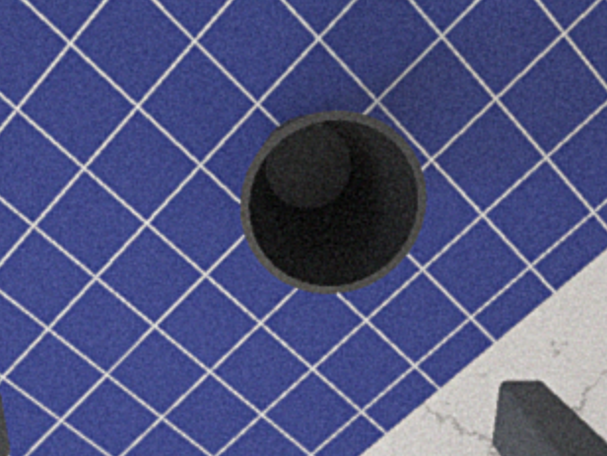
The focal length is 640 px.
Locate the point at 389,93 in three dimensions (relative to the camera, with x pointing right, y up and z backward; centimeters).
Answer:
(3.8, 6.0, -30.0)

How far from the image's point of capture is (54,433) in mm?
329

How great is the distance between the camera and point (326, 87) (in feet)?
0.971

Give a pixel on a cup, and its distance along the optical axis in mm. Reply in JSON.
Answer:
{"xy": [332, 202], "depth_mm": 304}

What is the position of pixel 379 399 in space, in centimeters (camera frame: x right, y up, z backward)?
(4.1, -9.3, -34.3)

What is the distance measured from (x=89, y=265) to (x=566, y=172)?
9.25 inches

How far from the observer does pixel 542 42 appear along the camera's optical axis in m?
0.301

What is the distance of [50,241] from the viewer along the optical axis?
0.987 ft

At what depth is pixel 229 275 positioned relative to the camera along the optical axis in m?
0.315

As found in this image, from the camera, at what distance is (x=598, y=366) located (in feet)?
1.154

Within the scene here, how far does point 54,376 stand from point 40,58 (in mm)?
158

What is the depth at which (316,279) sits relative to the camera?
237 millimetres

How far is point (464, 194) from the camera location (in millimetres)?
317

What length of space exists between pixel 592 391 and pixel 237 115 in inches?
9.55
